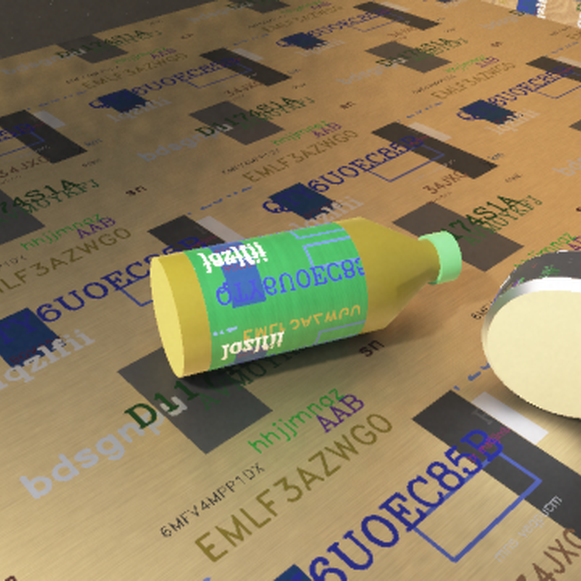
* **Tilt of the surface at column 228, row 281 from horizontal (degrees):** 30
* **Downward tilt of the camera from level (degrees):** 38
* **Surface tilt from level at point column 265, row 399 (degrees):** 0
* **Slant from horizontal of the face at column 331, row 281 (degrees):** 50
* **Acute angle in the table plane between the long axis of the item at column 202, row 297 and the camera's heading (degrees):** 65
